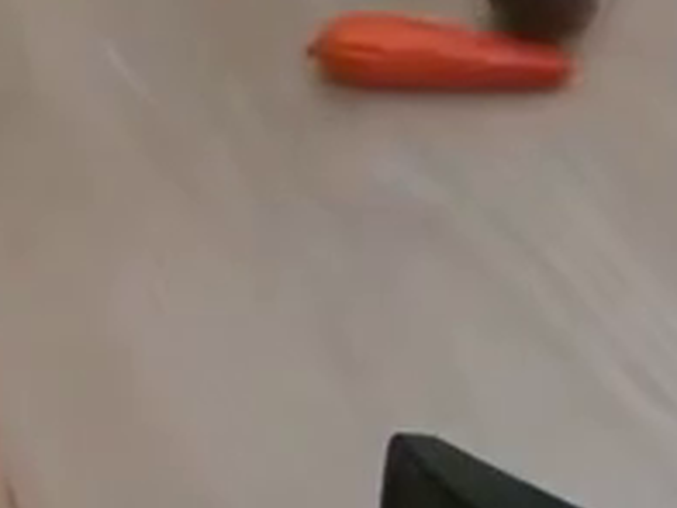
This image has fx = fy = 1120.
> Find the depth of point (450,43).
26.8 centimetres.
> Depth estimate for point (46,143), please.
Approximately 28.1 centimetres.
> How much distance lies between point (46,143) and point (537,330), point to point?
Roughly 12.5 centimetres in a straight line.
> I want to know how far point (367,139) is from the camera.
Estimated at 27.1 centimetres.
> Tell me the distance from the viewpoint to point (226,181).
It's about 27.0 centimetres away.
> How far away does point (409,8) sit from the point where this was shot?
It's roughly 28.7 centimetres from the lens.
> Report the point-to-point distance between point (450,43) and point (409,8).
About 2.4 centimetres, straight-line.
